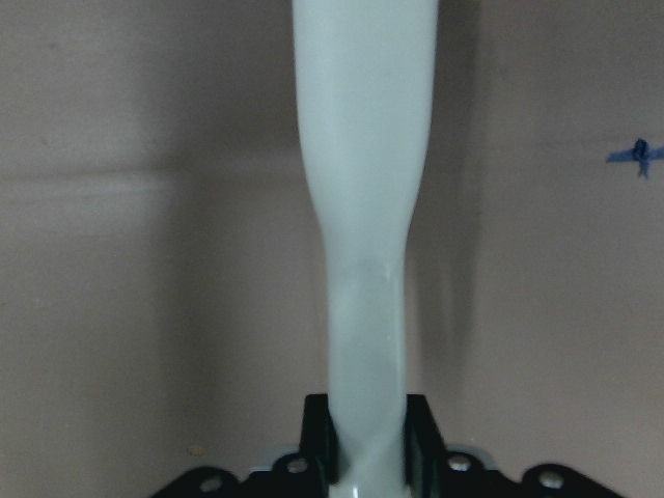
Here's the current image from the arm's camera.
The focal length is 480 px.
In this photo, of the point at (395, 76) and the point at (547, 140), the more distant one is the point at (547, 140).
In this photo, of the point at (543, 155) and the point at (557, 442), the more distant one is the point at (557, 442).
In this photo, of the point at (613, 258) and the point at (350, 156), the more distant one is the point at (613, 258).
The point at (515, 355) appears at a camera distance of 9.8 in.
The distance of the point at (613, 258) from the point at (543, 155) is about 2.5 in.
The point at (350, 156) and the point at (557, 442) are 8.6 in apart.
